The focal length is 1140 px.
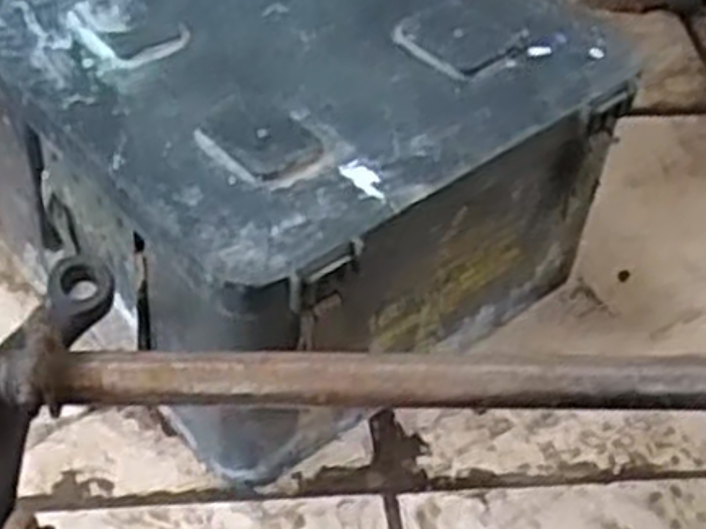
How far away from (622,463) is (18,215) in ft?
1.610

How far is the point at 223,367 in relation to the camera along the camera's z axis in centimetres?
44.2

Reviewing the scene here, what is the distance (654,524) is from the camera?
0.807 metres

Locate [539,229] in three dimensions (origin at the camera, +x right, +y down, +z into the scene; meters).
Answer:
(0.136, -0.025, 0.851)

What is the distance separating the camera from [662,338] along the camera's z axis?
926mm

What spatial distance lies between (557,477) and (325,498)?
172mm

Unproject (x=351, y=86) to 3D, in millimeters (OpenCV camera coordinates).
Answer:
(-2, -119, 770)

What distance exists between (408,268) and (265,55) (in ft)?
0.586

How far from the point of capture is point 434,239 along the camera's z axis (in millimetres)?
751

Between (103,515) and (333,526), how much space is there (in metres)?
0.160

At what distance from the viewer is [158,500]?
786 millimetres

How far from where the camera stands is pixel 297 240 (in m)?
0.666

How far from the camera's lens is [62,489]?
782 millimetres

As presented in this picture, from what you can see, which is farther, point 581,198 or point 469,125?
point 581,198

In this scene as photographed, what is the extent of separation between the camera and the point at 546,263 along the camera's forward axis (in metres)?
0.898

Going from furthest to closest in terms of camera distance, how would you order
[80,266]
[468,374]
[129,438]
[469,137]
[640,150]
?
[640,150] > [129,438] > [469,137] > [80,266] > [468,374]

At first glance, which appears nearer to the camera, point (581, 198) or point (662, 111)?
point (581, 198)

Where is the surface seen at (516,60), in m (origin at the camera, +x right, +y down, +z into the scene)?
(0.111, -0.138, 0.793)

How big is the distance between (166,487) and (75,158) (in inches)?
9.46

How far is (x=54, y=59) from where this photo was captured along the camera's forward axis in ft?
2.467

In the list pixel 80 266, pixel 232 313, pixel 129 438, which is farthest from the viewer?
pixel 129 438

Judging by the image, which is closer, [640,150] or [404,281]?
[404,281]

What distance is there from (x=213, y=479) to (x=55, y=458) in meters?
0.115
